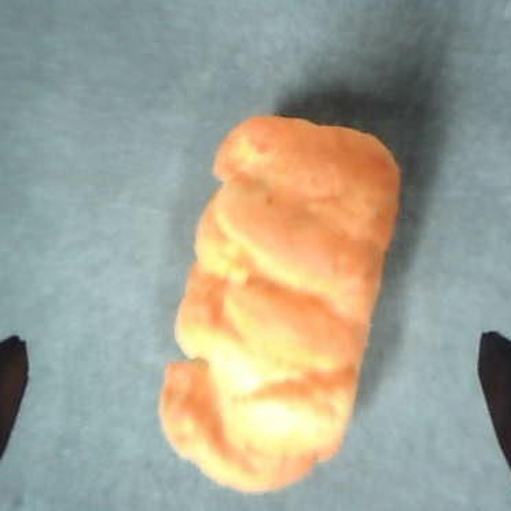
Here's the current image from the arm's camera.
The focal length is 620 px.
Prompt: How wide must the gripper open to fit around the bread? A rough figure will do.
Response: 53 mm

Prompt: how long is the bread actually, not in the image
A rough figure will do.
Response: 99 mm

